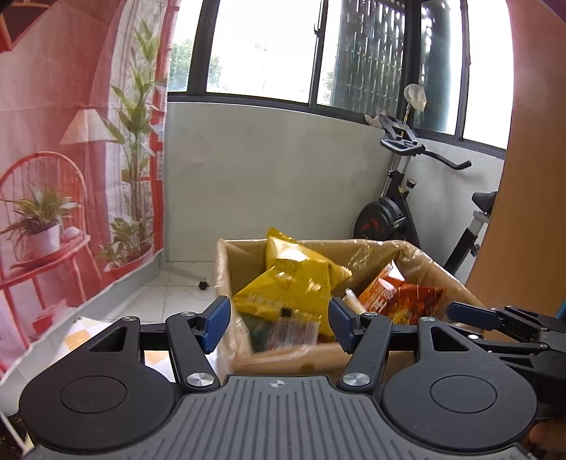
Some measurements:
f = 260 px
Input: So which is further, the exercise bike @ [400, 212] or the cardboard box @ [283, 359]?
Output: the exercise bike
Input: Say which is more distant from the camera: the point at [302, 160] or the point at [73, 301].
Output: the point at [302, 160]
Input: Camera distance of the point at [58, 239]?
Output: 0.66 m
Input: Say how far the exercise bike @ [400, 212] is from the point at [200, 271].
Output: 1.20 m
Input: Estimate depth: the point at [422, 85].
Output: 1.51 m
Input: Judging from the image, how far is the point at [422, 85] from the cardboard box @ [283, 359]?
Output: 2.12 m
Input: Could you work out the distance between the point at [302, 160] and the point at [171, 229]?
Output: 0.91 m
